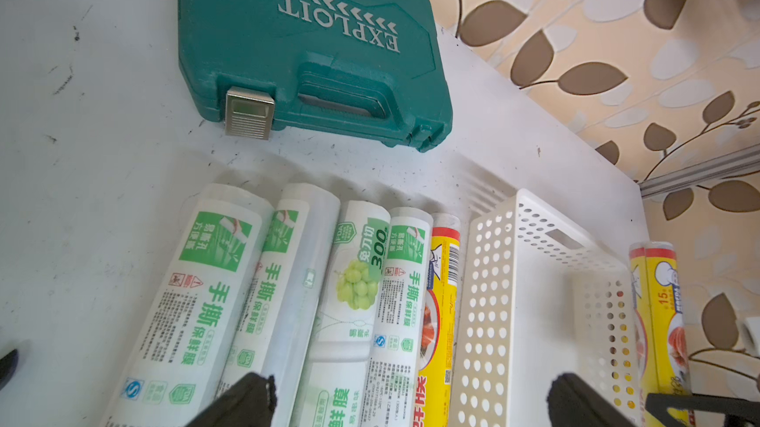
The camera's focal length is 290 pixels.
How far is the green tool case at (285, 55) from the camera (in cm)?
27.0
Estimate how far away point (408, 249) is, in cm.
25.8
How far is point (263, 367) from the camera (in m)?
0.185
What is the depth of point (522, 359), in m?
0.373
